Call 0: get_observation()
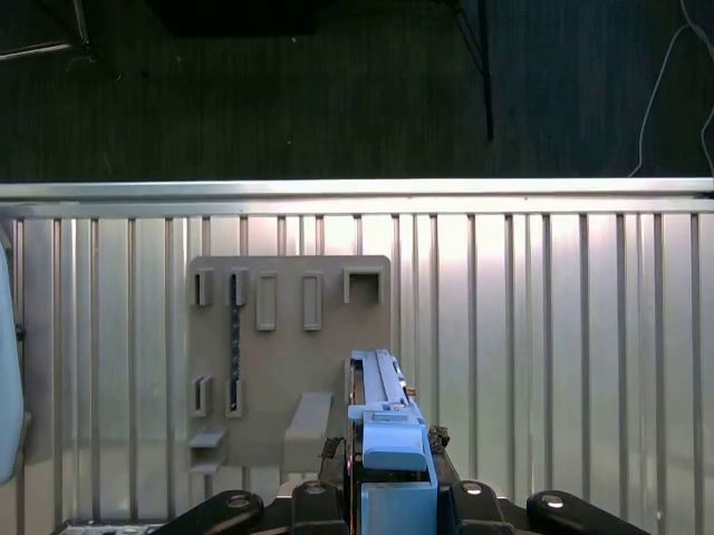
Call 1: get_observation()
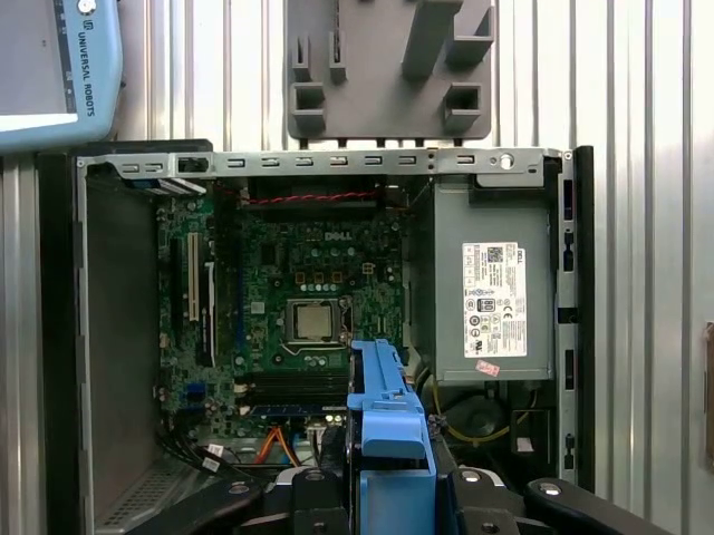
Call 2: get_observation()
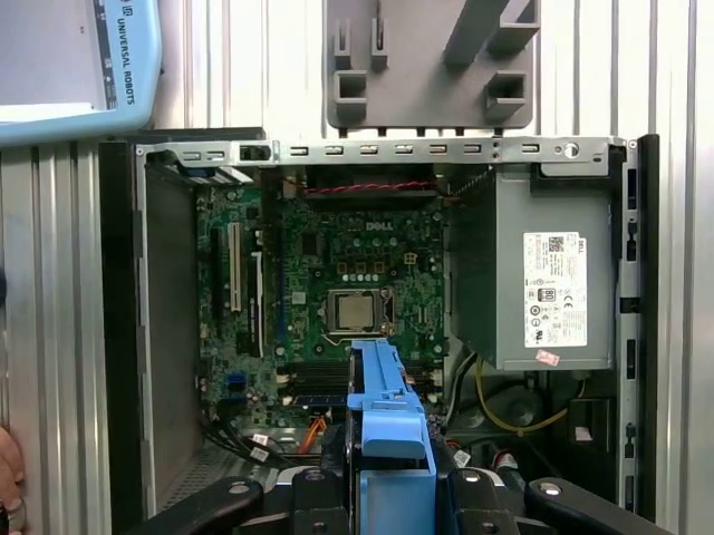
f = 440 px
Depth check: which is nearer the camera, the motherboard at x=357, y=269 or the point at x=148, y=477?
the point at x=148, y=477
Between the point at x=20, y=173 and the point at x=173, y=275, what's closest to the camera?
the point at x=173, y=275
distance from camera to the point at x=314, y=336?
~44 centimetres
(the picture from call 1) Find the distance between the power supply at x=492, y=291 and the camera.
~30 centimetres
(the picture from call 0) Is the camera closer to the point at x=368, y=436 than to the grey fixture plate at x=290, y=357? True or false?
true
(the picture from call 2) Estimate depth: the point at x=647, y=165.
~28 centimetres
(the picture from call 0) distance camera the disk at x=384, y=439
~13 centimetres
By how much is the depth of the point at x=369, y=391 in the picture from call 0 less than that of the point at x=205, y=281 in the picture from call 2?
25 centimetres
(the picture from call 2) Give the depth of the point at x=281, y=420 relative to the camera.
~44 centimetres
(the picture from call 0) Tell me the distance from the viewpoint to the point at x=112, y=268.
~46 centimetres
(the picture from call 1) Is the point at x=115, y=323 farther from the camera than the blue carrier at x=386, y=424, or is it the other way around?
the point at x=115, y=323
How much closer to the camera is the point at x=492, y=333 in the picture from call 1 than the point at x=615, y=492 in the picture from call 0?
16 centimetres
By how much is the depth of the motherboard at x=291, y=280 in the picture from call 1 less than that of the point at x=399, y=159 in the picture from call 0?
84 centimetres
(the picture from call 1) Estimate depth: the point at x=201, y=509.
~10 centimetres
